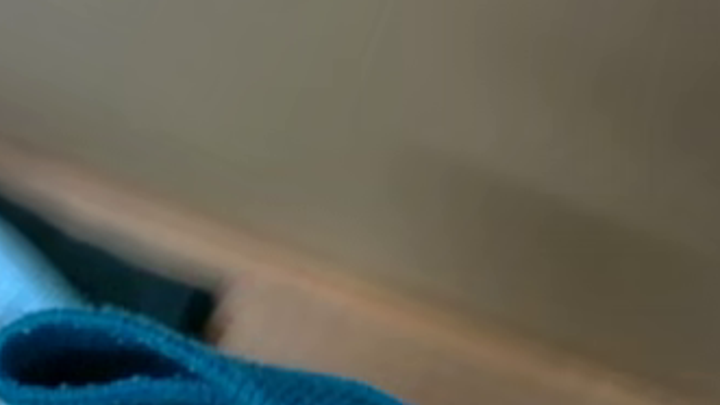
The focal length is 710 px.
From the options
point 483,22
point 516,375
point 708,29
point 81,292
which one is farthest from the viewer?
point 516,375

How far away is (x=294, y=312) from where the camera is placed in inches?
16.06

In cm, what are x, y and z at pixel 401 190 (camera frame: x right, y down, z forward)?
(1.9, -0.5, 32.1)

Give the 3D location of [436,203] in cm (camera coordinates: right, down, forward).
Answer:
(3.5, 0.1, 32.0)

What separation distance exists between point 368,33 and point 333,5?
0.58 inches

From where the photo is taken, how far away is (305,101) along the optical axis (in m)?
0.286

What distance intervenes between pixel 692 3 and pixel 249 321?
0.290 metres

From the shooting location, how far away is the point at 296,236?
1.321 ft

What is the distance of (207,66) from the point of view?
288 mm

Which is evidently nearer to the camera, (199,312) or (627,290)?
(627,290)

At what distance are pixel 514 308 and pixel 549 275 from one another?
0.169ft

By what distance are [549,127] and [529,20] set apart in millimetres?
48

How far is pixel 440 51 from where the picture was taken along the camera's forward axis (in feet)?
0.770

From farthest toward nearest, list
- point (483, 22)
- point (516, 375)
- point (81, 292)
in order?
point (516, 375) → point (81, 292) → point (483, 22)

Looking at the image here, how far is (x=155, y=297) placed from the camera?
1.218 feet

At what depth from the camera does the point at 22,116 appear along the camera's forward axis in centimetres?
38.7

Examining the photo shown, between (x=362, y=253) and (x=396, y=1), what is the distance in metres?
0.191

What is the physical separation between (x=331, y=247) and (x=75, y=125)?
0.147m

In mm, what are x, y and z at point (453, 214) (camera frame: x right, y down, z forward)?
(43, 6, 323)

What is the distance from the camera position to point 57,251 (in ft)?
1.232

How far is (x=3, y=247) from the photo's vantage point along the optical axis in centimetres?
34.7

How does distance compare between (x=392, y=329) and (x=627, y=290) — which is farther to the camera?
(x=392, y=329)

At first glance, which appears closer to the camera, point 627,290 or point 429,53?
point 429,53
